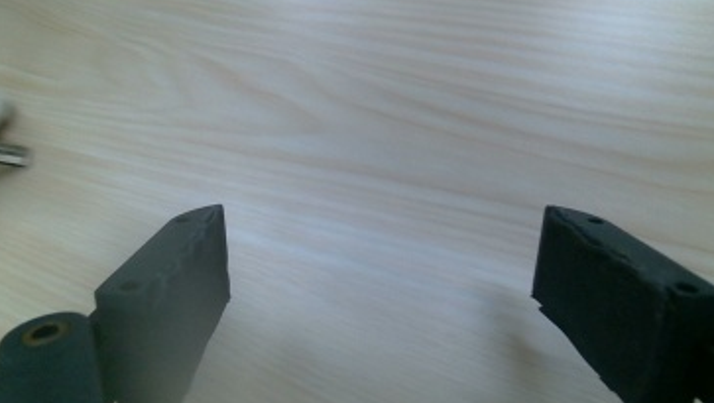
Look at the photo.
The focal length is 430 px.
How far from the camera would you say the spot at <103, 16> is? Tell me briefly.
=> 8.0 in.
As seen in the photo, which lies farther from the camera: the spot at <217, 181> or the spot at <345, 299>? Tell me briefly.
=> I'd go with the spot at <217, 181>.
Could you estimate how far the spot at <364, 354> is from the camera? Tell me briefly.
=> 4.8 in from the camera.
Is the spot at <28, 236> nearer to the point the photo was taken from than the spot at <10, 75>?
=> yes
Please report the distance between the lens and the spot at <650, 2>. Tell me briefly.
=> Close to 6.9 in.
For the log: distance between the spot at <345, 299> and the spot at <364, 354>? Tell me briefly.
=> I get 0.7 in.
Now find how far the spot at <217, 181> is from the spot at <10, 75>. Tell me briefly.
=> 5.0 in
